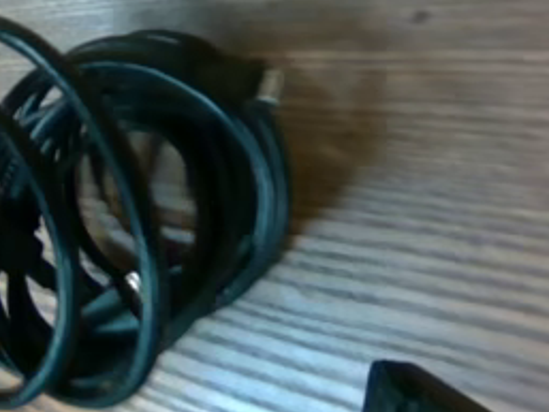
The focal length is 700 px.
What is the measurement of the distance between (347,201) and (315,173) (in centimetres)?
1.1

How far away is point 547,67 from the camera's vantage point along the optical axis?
0.165 m

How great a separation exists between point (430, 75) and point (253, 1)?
5.2 cm

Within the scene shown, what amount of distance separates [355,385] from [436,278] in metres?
0.042

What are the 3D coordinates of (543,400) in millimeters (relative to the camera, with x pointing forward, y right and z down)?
(187, 61, 45)

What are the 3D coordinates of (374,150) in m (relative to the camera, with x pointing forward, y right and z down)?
(0.190, 0.025, -0.015)

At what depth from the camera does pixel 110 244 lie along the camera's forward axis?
0.240 m

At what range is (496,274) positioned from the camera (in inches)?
7.23

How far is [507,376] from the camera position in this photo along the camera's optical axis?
0.622ft

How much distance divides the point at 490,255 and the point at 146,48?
0.102 meters

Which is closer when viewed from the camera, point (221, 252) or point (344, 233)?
point (221, 252)

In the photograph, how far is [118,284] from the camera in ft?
0.596

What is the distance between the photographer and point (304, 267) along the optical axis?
0.210 m

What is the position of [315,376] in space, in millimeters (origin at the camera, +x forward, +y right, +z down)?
(218, 10, 50)

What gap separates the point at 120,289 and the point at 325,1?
0.303ft

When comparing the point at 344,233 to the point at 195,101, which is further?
the point at 344,233

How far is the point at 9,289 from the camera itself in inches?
8.02

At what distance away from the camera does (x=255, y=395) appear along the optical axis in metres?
0.232

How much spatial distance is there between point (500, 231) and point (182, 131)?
0.081 metres

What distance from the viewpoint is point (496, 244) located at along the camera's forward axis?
0.595 feet
